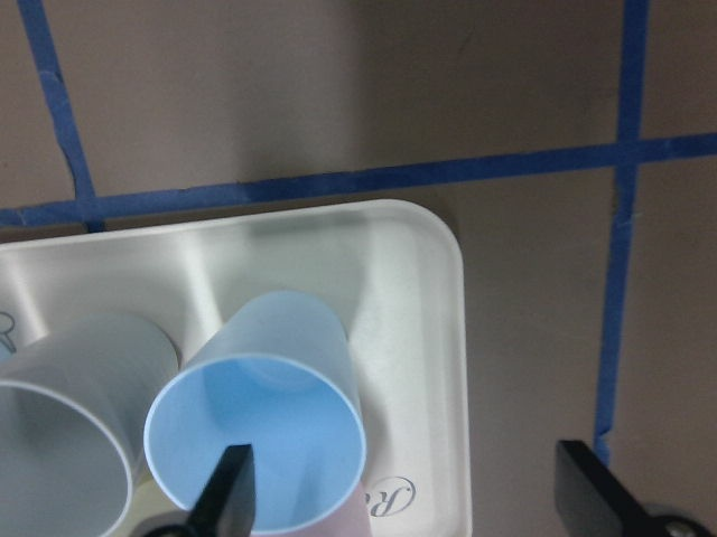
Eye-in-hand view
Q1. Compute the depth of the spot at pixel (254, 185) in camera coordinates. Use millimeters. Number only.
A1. 232

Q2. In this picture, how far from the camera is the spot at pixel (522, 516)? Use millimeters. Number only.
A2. 302

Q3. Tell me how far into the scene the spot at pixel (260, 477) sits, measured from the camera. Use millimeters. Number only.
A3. 203

